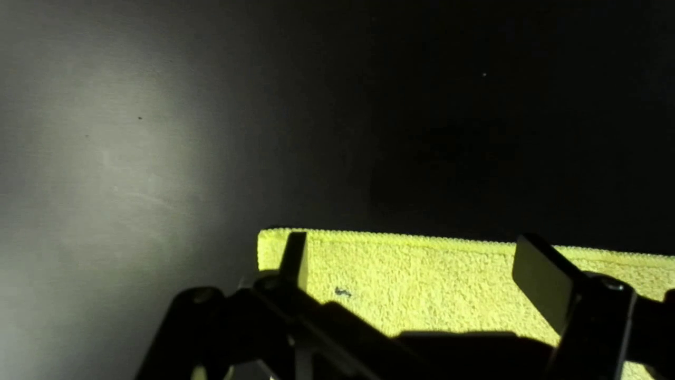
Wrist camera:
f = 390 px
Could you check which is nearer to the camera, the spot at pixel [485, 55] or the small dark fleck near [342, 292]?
The spot at pixel [485, 55]
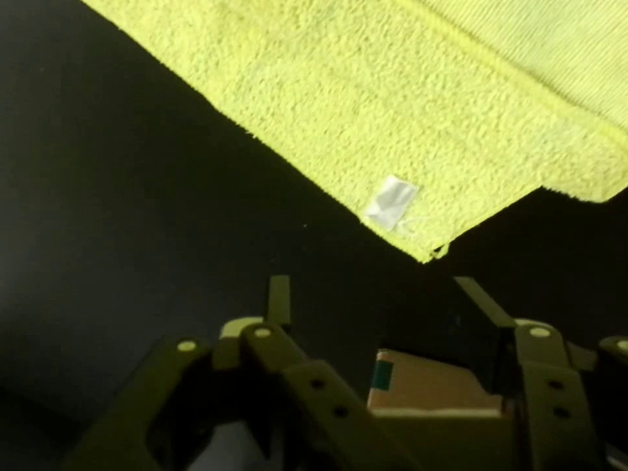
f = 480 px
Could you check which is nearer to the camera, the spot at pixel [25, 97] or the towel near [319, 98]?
The towel near [319, 98]
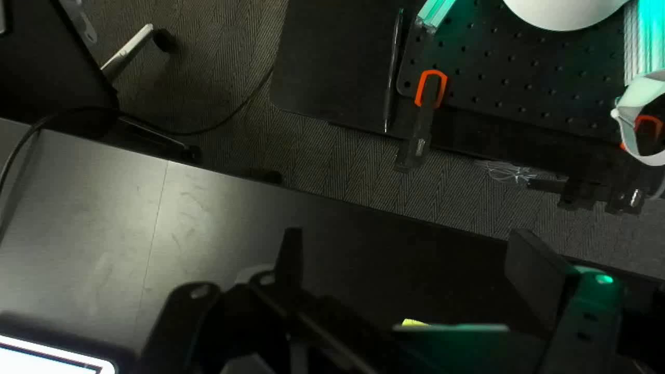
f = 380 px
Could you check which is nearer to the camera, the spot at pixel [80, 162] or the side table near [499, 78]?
The side table near [499, 78]
